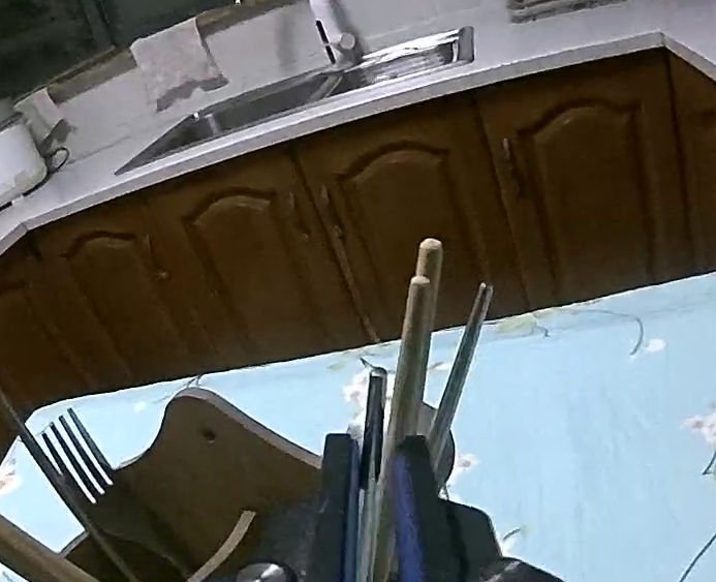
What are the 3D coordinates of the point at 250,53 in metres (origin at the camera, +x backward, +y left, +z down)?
(-1.651, 0.296, -0.653)

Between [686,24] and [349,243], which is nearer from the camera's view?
[686,24]

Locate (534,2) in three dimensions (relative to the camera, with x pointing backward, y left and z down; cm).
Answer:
(-132.6, -40.8, -66.6)

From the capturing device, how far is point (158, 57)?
1.672 m

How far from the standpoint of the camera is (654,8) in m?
1.118

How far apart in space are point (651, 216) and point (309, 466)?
3.693 ft

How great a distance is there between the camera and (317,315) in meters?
1.388

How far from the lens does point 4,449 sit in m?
1.199

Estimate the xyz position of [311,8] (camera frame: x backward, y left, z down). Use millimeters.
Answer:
(-1436, 113, -683)

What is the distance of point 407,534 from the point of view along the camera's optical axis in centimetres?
9.3

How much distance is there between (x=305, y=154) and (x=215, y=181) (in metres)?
0.200

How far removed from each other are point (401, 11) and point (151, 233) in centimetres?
83.2

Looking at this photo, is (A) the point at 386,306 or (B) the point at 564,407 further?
(A) the point at 386,306

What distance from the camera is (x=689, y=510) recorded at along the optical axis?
0.293 meters

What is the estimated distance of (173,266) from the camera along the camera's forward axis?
4.515 feet

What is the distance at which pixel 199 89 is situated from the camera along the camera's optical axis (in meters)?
1.717

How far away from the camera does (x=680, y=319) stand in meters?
0.420

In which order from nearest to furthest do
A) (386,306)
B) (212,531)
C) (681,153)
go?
(212,531) < (681,153) < (386,306)

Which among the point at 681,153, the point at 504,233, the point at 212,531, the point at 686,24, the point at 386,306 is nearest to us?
the point at 212,531

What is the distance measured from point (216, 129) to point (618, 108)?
0.901 metres

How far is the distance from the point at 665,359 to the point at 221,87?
1.570 m

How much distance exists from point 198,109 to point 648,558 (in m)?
1.714

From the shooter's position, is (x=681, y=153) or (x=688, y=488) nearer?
(x=688, y=488)
